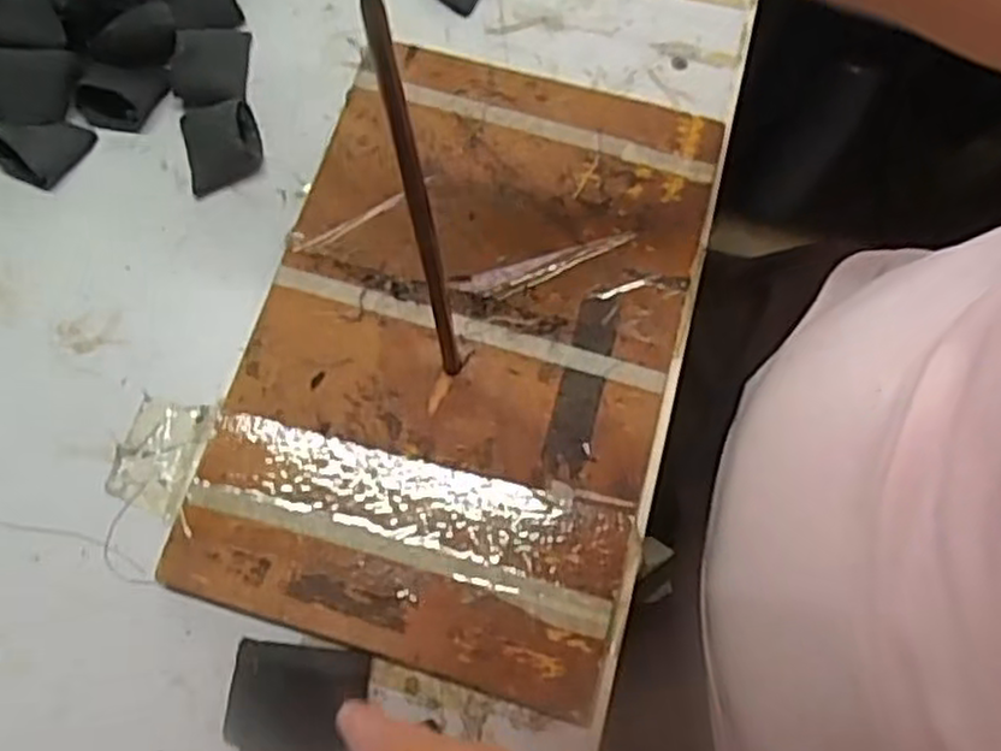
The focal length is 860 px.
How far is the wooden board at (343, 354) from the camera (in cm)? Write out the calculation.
Edges: (561, 83), (373, 655)
True span ≈ 26.5 cm
Apparent span = sqrt((561 - 373)^2 + (655 - 83)^2) = 602 px
Distance from the camera = focal length * true span / apparent span = 860 * 26.5 / 602 = 37.9 cm
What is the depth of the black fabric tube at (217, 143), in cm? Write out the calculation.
Edges: (212, 104), (231, 185)
True span ≈ 4.0 cm
Apparent span = sqrt((231 - 212)^2 + (185 - 104)^2) = 83 px
Distance from the camera = focal length * true span / apparent span = 860 * 4.0 / 83 = 41.4 cm
